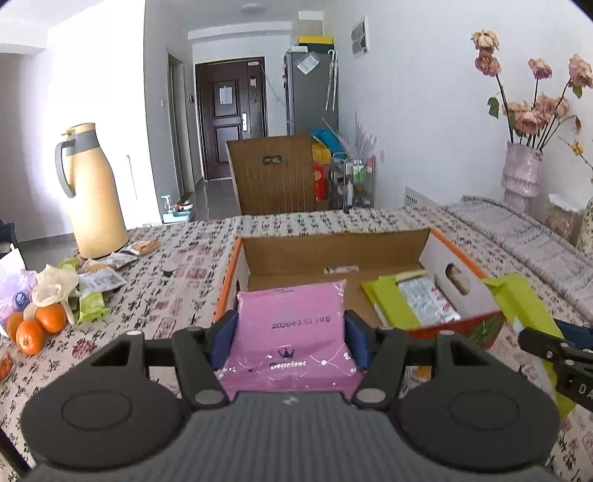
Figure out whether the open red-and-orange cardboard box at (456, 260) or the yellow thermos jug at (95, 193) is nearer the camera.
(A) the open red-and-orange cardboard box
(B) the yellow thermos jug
(A)
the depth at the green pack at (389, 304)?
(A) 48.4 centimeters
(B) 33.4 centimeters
(B)
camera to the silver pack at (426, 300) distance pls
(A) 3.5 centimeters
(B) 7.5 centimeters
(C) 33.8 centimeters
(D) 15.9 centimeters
(C)
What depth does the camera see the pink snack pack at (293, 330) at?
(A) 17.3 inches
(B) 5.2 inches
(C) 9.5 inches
(B)
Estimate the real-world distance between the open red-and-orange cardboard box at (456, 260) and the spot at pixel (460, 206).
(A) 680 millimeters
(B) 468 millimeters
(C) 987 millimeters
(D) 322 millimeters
(B)
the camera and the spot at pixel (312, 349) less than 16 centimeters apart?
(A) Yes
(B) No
(A)
